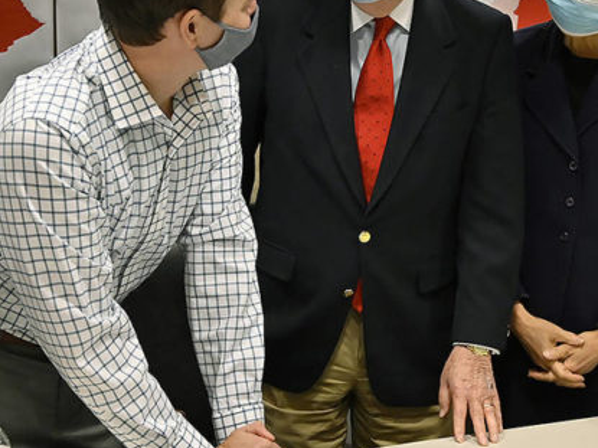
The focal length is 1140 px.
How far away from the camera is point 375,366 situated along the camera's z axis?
2.15 metres

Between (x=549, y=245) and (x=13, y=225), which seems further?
(x=549, y=245)

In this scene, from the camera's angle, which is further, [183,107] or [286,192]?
[286,192]

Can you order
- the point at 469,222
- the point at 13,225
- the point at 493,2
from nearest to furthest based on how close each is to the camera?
the point at 13,225
the point at 469,222
the point at 493,2

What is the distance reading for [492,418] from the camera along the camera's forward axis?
79.4 inches

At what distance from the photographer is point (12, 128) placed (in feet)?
5.02

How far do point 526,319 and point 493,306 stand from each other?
149 mm

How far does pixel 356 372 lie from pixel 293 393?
0.42 feet

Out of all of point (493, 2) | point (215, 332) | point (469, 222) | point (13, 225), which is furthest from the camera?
point (493, 2)

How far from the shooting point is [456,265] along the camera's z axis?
2.20 m

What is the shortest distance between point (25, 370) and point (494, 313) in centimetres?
85

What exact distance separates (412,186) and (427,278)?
0.59ft

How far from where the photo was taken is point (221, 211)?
183 centimetres

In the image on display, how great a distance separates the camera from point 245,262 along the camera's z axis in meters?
1.86

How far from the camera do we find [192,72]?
5.52ft

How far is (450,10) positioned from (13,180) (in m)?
1.02

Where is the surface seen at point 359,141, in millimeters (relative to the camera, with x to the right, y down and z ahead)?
(116, -157, 2163)

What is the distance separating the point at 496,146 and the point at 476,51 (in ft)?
0.62

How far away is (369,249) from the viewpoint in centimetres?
212

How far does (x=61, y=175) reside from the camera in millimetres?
1545

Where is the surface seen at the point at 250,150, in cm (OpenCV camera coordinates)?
(-10, -14, 223)

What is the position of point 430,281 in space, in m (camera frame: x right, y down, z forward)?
(0.25, 0.11, 2.16)

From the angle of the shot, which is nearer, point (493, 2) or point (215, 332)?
point (215, 332)
